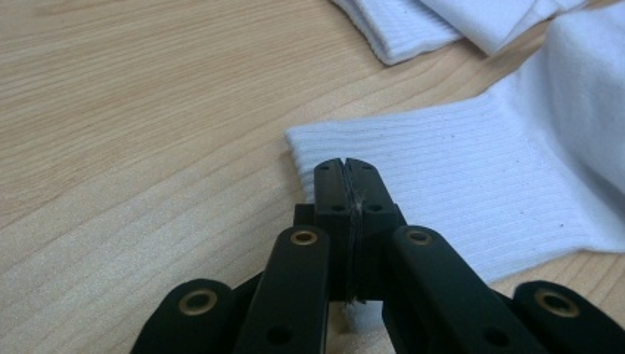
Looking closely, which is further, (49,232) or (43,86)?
(43,86)

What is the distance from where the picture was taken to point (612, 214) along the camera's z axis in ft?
0.402

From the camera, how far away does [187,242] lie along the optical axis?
0.348 feet

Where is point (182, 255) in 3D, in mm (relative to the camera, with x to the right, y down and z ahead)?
(-43, 26, 104)

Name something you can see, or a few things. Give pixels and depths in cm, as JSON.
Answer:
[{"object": "ribbed cuff", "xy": [457, 183], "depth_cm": 12.5}]

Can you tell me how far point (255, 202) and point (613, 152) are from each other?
138 mm

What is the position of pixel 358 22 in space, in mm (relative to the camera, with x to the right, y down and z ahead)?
(22, -75, 154)

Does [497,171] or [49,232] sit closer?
[49,232]

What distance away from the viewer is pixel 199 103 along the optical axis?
130 millimetres

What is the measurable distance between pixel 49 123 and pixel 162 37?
5.8 centimetres

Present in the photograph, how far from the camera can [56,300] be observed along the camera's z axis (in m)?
0.095

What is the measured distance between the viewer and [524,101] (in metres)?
0.145

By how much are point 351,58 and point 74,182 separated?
0.123 meters

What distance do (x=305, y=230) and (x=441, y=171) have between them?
0.076 m

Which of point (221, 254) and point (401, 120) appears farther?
point (401, 120)

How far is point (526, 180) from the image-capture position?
5.02 inches

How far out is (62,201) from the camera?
4.23 inches

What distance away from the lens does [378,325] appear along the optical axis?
0.088 metres
